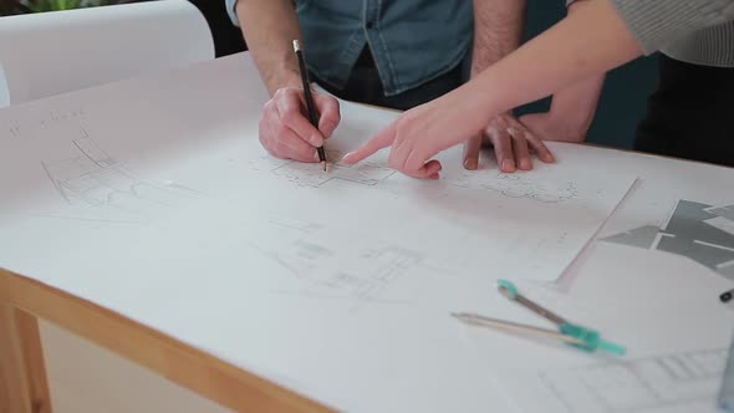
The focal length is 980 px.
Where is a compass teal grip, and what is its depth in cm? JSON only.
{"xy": [591, 340], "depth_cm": 84.6}
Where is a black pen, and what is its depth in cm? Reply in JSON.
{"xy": [309, 97], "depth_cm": 124.5}
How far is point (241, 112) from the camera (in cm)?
140.2
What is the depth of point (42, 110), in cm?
122.2
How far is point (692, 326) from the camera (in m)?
0.875
